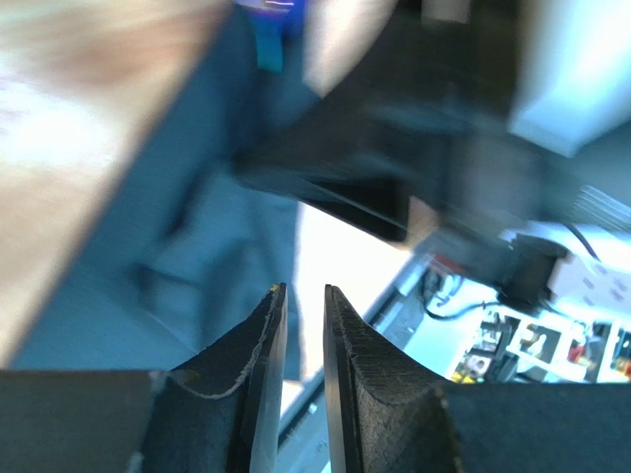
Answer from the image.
Question: Seen from the camera, which is farther off, point (x=251, y=180) or point (x=403, y=284)?
Answer: point (x=403, y=284)

Question: What's the range from the camera to point (x=203, y=108)? Answer in m. Just the number.
Answer: 0.163

Question: Would you say point (x=344, y=328) sits under 0.07 meters away from the camera?
Answer: Nope

